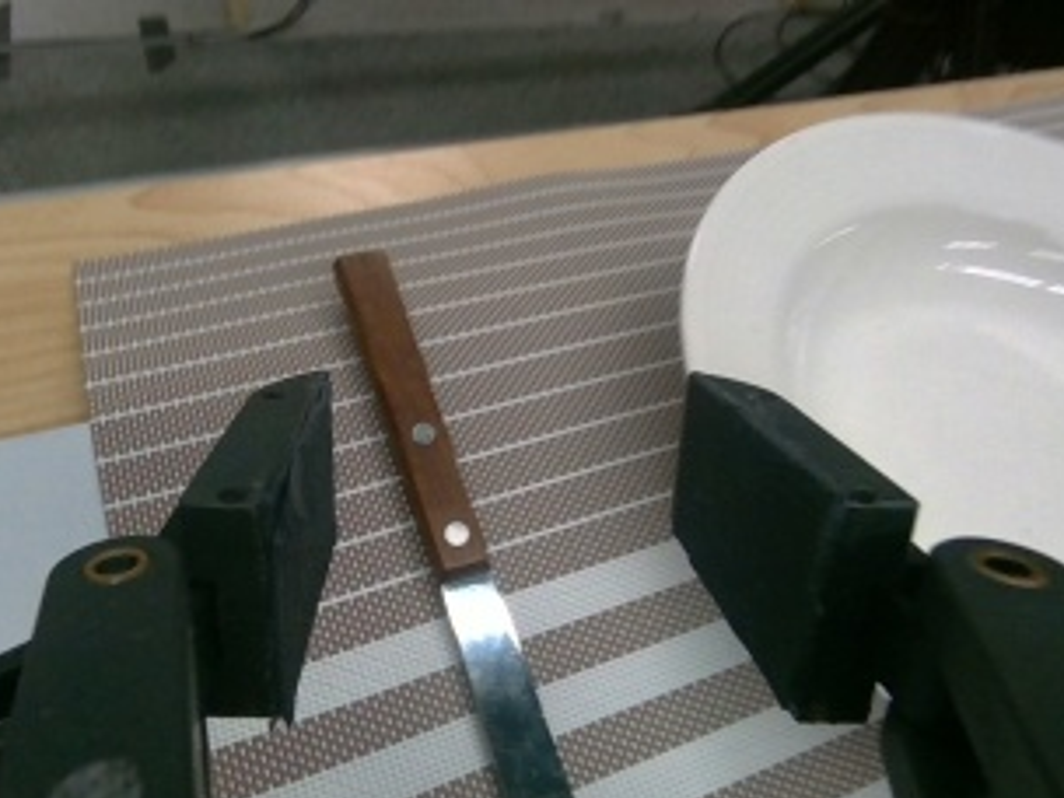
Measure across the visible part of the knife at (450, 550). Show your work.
True span ≈ 1.3 cm
Edge pixels: (432, 557), (485, 539)
Span in pixels = sqrt((485 - 432)^2 + (557 - 539)^2) = 56 px
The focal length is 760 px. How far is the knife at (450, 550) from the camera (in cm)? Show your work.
Depth = focal length * true span / span in pixels = 760 * 1.3 / 56 = 17.6 cm
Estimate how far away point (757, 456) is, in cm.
8.7
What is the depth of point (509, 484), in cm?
20.1
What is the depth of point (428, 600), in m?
0.183
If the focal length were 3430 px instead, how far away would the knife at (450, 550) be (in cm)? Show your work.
Depth = focal length * true span / span in pixels = 3430 * 1.3 / 56 = 79.6 cm
